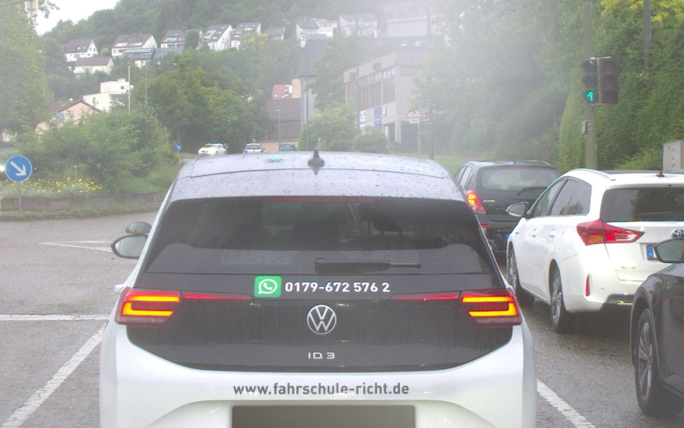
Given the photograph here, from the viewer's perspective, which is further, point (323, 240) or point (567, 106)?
point (567, 106)

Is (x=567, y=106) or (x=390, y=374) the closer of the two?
(x=390, y=374)

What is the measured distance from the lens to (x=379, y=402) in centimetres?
584

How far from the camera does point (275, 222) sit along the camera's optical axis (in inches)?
232

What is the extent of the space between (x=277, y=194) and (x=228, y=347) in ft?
1.94

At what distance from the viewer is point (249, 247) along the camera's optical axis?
19.2ft

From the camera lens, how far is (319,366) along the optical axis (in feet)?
19.1

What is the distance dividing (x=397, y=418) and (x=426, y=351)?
27cm

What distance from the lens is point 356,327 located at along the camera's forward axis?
5879mm

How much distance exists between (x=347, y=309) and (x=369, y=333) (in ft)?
0.40

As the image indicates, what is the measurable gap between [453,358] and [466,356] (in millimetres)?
128

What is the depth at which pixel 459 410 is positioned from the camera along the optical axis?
19.2ft

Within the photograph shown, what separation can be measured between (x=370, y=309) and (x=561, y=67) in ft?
129

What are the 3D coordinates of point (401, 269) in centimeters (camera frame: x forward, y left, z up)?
(585, -22, -20)

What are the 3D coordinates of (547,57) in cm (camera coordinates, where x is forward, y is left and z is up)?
(4609, -596, 452)

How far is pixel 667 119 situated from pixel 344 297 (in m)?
26.0

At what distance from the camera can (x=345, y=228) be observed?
19.3ft

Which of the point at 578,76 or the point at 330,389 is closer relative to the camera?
the point at 330,389

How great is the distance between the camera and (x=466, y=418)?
5868 millimetres

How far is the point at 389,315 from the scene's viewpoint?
19.3 ft

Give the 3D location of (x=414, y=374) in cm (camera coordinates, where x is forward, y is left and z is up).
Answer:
(586, -27, -59)
